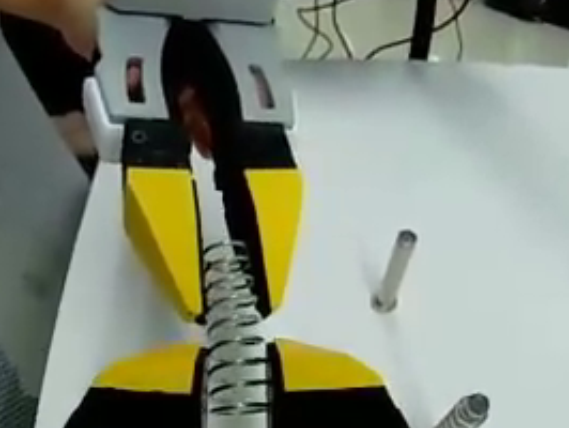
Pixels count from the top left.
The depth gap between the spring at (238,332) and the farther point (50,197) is 0.178 metres.
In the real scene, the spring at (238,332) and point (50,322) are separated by 0.202 metres, point to point.
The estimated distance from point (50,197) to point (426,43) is 0.632 metres.
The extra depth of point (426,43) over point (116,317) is 0.443 metres.
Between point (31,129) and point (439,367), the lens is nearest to point (439,367).
